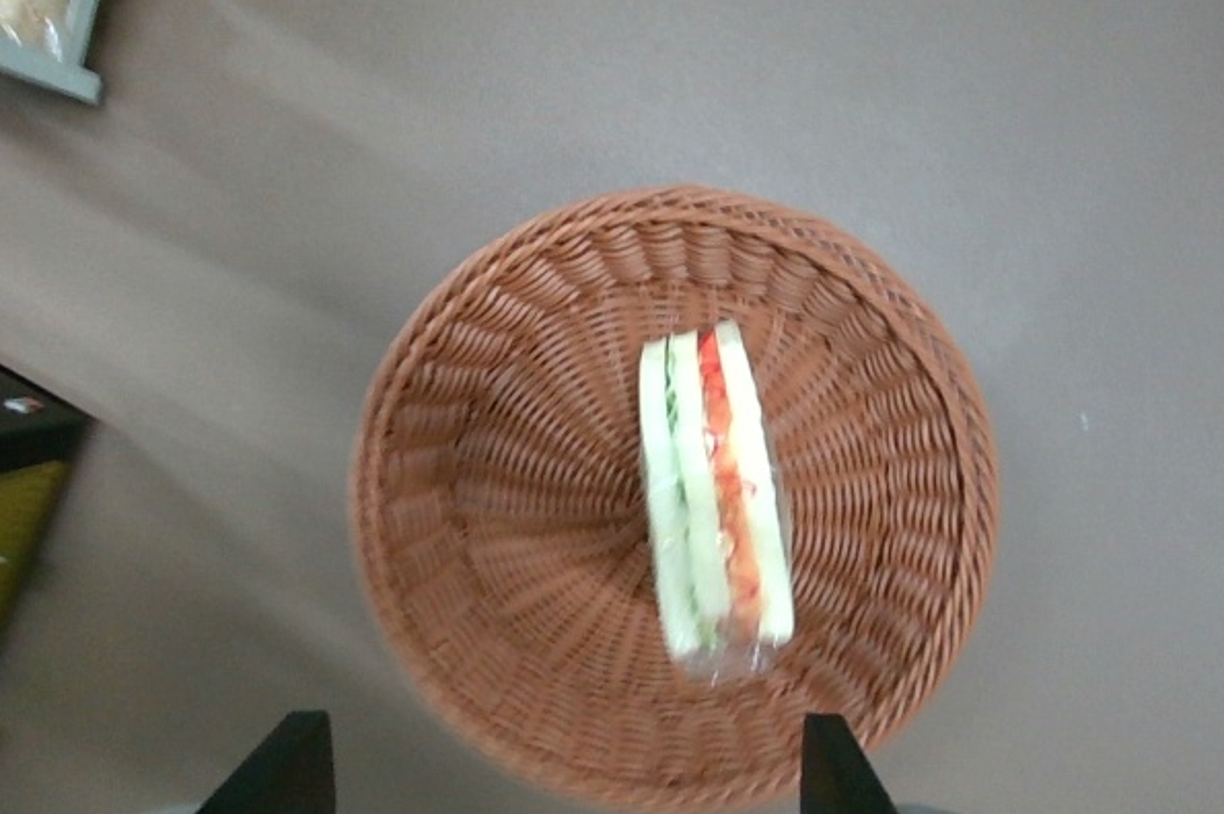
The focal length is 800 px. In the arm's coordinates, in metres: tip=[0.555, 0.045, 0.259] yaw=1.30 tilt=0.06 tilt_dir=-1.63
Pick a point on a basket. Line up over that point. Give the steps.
Basket: pixel (496, 469)
Where the gripper would land: (636, 488)
Error right in the picture: about -0.071 m
Error up in the picture: about 0.009 m
Picture right, in the arm's axes = (cos(yaw), sin(yaw)) = (cos(1.30), sin(1.30)) = (0.267, 0.964)
Picture up, in the arm's axes = (-sin(yaw), cos(yaw)) = (-0.964, 0.267)
Move = error right * picture right + error up * picture up = -0.071 * (0.267, 0.964) + 0.009 * (-0.964, 0.267) = (-0.028, -0.066) m
Target = tip + move = (0.555, 0.045) + (-0.028, -0.066) = (0.527, -0.021) m
Distance to move = sqrt((-0.028)^2 + (-0.066)^2) = 0.072 m
Lined up already (within 0.02 m)? 0.072 >= 0.02, so no
